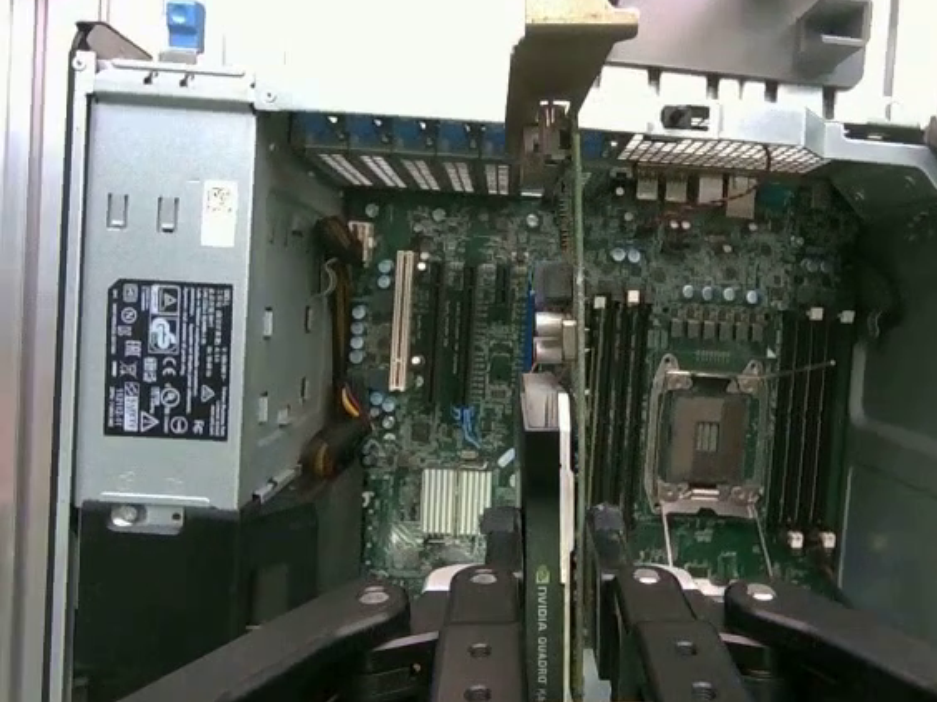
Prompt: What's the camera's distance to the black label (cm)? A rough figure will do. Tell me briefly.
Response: The range from the camera to the black label is 26cm.

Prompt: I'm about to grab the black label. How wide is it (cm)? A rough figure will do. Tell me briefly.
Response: Width-wise, the black label comes in at 5cm.

